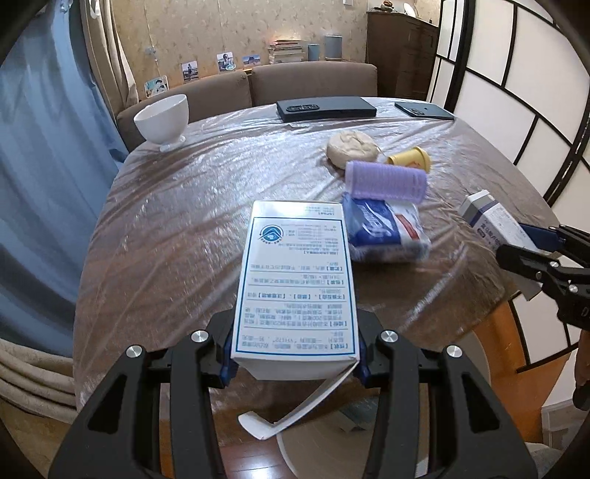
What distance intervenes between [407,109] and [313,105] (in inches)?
7.69

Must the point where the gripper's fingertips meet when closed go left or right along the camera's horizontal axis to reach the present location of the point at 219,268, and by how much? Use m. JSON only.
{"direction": "left", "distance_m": 0.055}

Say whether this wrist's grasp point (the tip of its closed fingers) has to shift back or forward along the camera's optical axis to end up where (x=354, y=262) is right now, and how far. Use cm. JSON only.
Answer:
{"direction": "forward", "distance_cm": 3.1}

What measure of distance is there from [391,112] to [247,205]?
0.329 meters

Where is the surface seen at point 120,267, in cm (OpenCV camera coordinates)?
(-16.1, 2.4, 16.5)

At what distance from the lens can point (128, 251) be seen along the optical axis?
17.6cm

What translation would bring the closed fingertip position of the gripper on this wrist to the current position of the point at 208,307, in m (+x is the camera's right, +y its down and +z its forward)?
(-0.058, 0.011, 0.014)

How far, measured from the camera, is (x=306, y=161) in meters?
0.236

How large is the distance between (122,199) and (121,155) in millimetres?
1401

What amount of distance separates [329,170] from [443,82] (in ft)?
4.838

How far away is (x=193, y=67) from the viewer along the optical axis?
1.122 meters

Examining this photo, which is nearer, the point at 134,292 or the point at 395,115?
the point at 134,292

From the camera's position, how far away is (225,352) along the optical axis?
7.0 cm

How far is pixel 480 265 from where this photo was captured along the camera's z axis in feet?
0.495

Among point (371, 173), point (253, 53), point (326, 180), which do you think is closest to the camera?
point (371, 173)

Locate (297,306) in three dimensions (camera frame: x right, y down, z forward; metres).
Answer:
(0.001, 0.022, 0.075)

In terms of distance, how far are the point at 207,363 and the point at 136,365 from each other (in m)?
0.026

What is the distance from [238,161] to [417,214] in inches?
7.66

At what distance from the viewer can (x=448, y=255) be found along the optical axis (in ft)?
0.527

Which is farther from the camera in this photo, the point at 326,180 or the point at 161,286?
the point at 326,180

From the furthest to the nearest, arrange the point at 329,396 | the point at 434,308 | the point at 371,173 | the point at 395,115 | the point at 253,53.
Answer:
1. the point at 253,53
2. the point at 395,115
3. the point at 371,173
4. the point at 434,308
5. the point at 329,396

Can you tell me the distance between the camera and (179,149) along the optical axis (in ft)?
0.911

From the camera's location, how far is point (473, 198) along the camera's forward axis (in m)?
0.124

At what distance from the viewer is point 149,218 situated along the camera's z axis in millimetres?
198

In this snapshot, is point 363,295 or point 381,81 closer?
point 363,295

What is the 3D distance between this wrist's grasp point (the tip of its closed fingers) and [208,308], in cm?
6.1

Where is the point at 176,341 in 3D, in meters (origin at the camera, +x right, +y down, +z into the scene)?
(-0.080, 0.068, 0.128)
